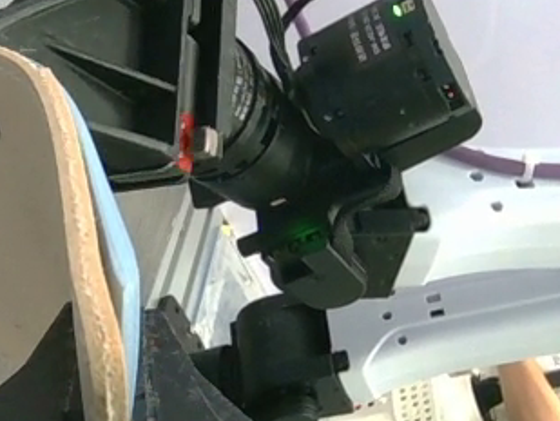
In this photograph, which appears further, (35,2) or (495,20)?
(495,20)

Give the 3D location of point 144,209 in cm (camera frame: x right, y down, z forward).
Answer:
(-12.1, -0.1, 68.2)

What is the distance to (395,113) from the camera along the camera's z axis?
12.62 inches

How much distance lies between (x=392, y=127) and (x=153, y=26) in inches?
4.44

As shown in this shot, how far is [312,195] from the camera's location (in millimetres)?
367

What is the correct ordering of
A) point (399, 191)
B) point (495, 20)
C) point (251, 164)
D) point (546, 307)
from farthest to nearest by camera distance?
1. point (495, 20)
2. point (546, 307)
3. point (399, 191)
4. point (251, 164)

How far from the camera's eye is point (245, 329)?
0.543m

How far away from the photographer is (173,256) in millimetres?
705

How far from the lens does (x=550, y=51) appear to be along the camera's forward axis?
2.474ft

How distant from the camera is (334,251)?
14.41 inches

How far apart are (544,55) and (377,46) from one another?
484mm

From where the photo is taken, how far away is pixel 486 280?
50.5 cm

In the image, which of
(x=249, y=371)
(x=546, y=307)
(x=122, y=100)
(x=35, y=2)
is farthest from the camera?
(x=249, y=371)

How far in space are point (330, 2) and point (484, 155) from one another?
35.4 centimetres

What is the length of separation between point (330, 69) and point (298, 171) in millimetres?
50

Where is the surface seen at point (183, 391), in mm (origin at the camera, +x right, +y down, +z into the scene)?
(-12, 22, 96)

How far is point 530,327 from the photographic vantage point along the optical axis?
0.493 meters

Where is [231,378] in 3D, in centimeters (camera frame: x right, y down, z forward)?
(-3.6, 11.6, 54.5)

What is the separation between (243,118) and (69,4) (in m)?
0.094

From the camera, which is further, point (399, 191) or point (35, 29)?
point (399, 191)

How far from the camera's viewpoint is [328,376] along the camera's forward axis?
0.501 meters

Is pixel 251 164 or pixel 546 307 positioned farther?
pixel 546 307

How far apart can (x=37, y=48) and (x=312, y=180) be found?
175 mm
